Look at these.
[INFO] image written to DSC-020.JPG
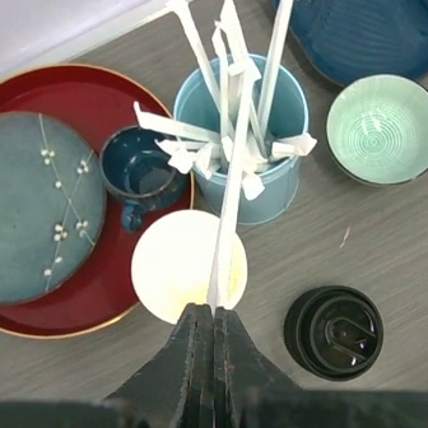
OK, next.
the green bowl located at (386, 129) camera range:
20 inches
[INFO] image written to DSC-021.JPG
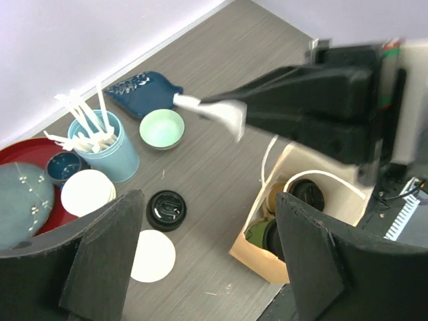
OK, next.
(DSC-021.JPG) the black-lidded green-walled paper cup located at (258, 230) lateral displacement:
right 3 inches
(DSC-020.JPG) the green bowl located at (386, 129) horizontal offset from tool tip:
right 7 inches
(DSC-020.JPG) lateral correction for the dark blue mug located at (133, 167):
left
